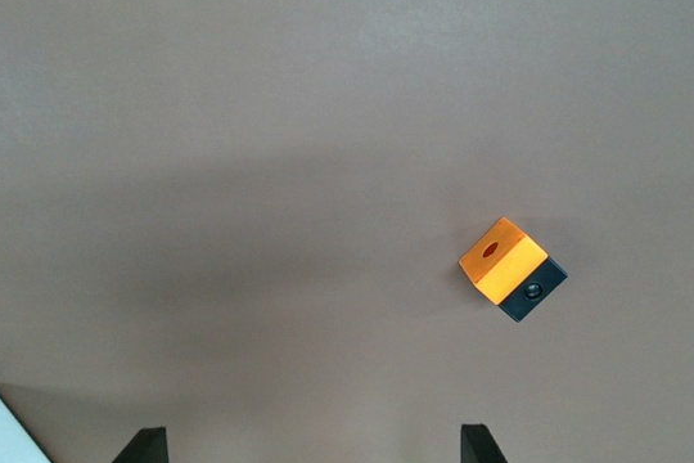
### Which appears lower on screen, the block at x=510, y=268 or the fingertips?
the fingertips

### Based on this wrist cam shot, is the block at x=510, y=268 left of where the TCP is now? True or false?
false

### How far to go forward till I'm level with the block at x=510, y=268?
0.33 m

